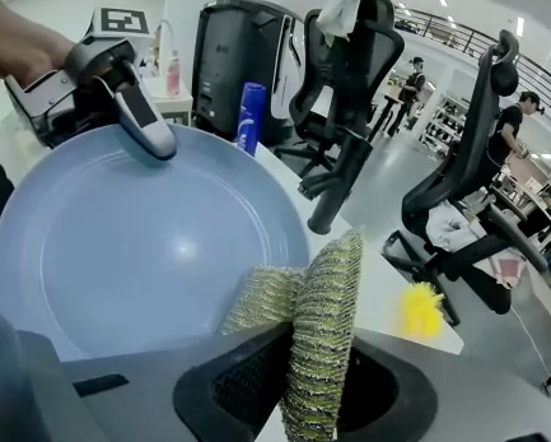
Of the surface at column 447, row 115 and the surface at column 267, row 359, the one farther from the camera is the surface at column 447, row 115.
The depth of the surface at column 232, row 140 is 139.3 centimeters.
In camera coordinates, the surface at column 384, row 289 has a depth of 27.1 centimeters.
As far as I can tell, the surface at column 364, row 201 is 140.4 centimeters from the camera.
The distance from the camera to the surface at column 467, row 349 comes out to 59.5 centimeters.
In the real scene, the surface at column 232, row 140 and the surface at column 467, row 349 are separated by 204.1 centimeters, point to point.
